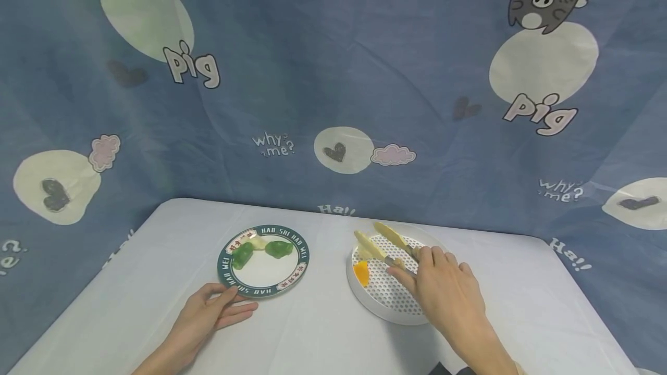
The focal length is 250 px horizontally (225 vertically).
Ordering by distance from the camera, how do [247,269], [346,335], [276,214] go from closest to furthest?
1. [346,335]
2. [247,269]
3. [276,214]

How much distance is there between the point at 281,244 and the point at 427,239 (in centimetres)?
33.3

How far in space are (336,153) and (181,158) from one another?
1.177 ft

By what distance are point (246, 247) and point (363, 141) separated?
34.0 centimetres

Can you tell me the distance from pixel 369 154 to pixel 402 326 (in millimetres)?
370

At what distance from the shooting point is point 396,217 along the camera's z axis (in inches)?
26.20

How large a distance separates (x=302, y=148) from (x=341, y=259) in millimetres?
282

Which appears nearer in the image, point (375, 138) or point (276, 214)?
point (375, 138)

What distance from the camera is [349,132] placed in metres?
0.49

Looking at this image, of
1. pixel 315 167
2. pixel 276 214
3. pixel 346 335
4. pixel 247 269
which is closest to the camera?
pixel 346 335

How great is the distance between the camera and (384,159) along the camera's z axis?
1.753ft

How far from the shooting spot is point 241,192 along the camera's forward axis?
2.138ft

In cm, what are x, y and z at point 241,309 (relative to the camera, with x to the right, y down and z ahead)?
(-17.7, 24.0, 44.5)

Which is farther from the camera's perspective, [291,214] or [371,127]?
[291,214]

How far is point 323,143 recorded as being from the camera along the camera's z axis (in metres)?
0.52

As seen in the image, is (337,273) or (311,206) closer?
(337,273)

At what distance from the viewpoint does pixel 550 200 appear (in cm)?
54.0

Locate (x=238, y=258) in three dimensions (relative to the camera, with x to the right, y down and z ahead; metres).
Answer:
(-0.209, 0.160, 0.507)

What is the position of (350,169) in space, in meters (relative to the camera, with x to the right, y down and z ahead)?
(0.018, -0.043, 0.558)

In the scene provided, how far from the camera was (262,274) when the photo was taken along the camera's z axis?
497mm

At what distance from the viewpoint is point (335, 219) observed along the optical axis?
659 mm

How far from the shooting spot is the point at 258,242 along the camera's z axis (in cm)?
53.7

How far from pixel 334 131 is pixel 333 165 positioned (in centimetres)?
9.1
